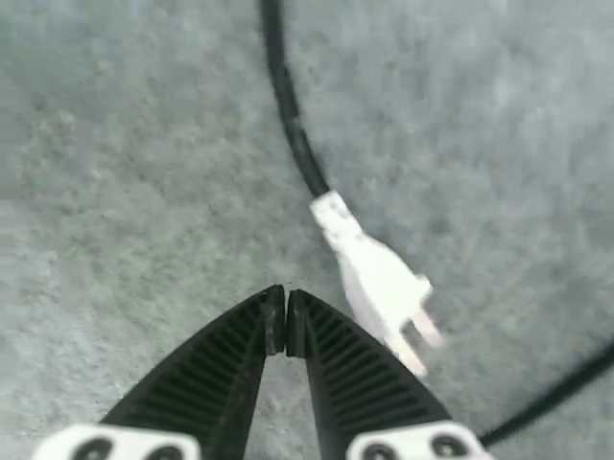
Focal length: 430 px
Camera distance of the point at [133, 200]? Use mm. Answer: 131
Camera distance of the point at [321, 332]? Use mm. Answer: 109
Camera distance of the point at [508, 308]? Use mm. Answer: 143
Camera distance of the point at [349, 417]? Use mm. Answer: 86
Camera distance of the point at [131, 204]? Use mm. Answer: 131
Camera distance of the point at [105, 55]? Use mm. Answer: 114
